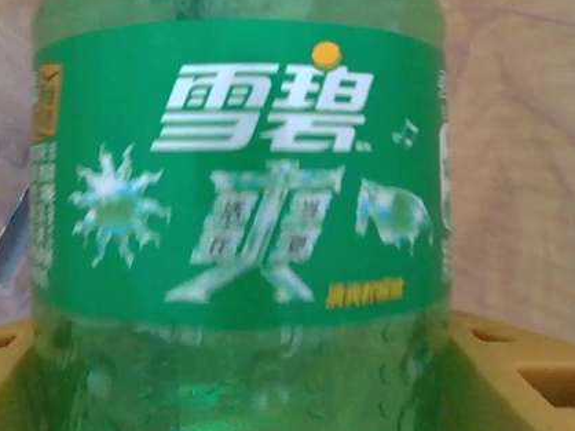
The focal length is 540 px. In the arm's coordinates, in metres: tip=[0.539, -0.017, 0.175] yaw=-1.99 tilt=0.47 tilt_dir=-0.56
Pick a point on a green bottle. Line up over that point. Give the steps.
Green bottle: at (237, 178)
Going straight down, the gripper lands at: (241, 338)
Error right in the picture ≈ -0.002 m
Error up in the picture ≈ 0.030 m
Picture right, in the arm's axes = (cos(yaw), sin(yaw)) = (cos(-1.99), sin(-1.99)) = (-0.407, -0.913)
Picture up, in the arm's axes = (-sin(yaw), cos(yaw)) = (0.913, -0.407)
Move = error right × picture right + error up × picture up = -0.002 × (-0.407, -0.913) + 0.030 × (0.913, -0.407) = (0.028, -0.010) m
Target = tip + move = (0.539, -0.017) + (0.028, -0.010) = (0.567, -0.027) m
Distance to move = √(0.028² + (-0.010)²) = 0.030 m
Lined up before the move (within 0.02 m)? 0.030 ≥ 0.02, so no
